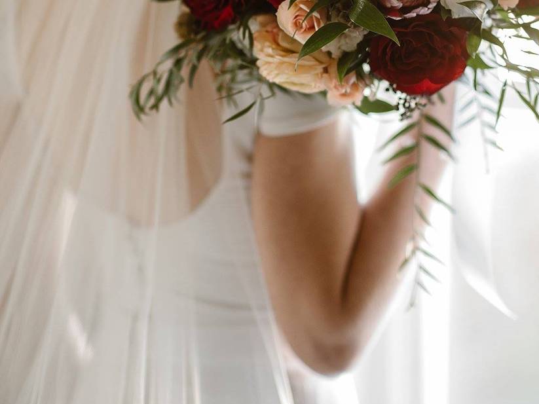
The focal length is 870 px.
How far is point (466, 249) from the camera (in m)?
0.97
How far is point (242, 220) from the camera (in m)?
0.98
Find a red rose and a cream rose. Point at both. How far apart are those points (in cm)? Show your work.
Red rose: pixel (420, 55), depth ≈ 68.6 cm
Cream rose: pixel (286, 58), depth ≈ 72.1 cm
Offset across the image ≈ 10.7 cm
Depth offset = 72.1 − 68.6 = 3.5 cm
Total distance = √(offset across the image² + depth offset²) = √(10.7² + 3.5²) = 11.3 cm
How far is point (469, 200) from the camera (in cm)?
96.4
